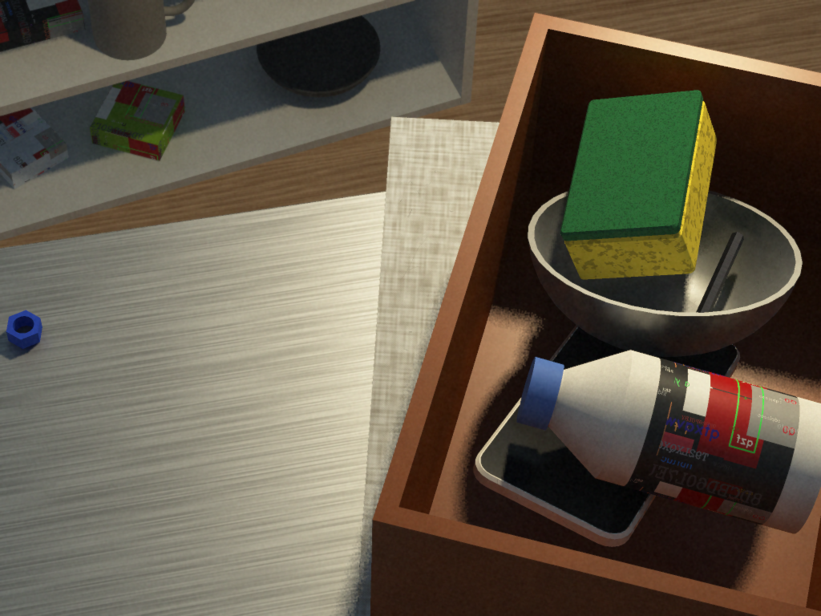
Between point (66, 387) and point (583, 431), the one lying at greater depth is point (66, 387).
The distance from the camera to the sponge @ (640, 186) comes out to 35.8 inches.
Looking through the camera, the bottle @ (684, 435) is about 32.4 inches away.
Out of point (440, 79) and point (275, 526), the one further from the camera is point (440, 79).
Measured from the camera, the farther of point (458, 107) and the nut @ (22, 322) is point (458, 107).
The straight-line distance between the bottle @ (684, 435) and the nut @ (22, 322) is 14.1 inches.
